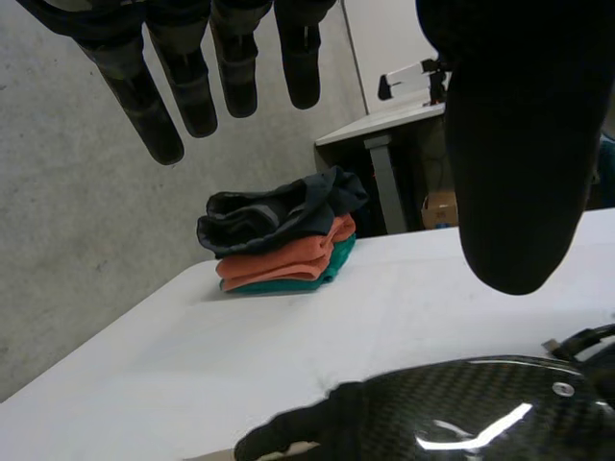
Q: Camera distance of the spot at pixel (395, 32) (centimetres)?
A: Depth: 223.4 cm.
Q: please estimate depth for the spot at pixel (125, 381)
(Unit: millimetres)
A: Close to 503 mm.
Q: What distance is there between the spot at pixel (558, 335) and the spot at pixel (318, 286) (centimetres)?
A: About 33.1 cm, straight-line.
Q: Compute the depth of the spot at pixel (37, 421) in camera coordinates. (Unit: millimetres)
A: Roughly 476 mm.
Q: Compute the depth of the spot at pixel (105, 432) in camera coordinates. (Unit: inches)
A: It's roughly 16.2 in from the lens.
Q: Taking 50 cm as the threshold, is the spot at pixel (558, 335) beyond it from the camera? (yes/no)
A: No
